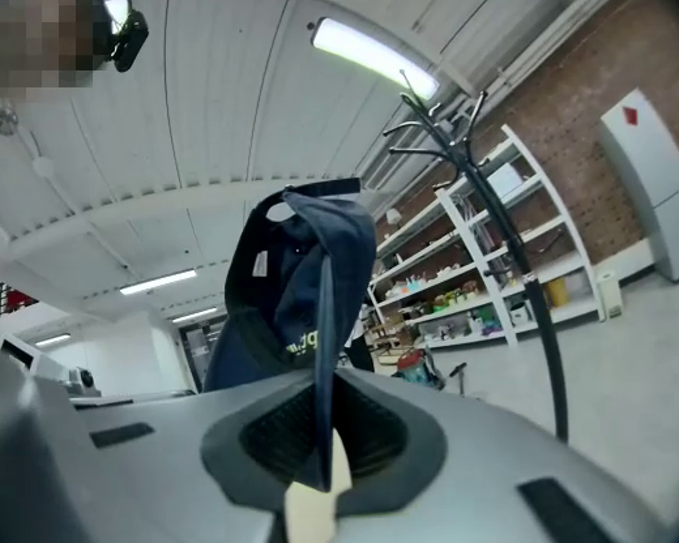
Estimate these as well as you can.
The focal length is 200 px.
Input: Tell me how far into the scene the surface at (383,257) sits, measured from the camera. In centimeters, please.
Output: Roughly 384.2 centimeters.
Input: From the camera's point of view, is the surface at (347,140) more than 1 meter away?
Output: yes
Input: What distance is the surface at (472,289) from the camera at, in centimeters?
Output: Looks like 229.2 centimeters.
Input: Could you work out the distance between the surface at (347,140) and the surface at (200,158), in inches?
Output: Close to 64.1 inches.
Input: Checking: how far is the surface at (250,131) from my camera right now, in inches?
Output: Close to 58.5 inches.
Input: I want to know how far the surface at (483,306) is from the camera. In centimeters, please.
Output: Somewhere near 224.6 centimeters.
